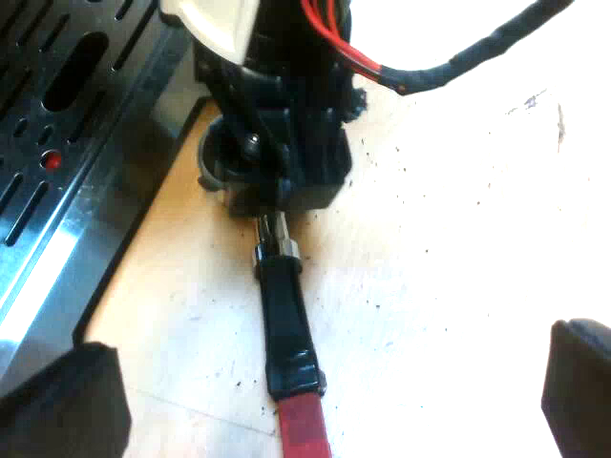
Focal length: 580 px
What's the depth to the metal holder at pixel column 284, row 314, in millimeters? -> Roughly 297 millimetres.
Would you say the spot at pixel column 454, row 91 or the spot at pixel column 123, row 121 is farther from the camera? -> My answer is the spot at pixel column 454, row 91.
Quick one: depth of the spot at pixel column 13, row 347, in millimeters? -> The spot at pixel column 13, row 347 sits about 262 millimetres away.
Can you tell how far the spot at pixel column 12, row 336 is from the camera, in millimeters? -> The spot at pixel column 12, row 336 sits about 263 millimetres away.
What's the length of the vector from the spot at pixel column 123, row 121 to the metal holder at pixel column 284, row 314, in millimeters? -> 132 millimetres
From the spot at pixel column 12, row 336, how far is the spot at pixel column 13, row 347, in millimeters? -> Somewhere around 5 millimetres.
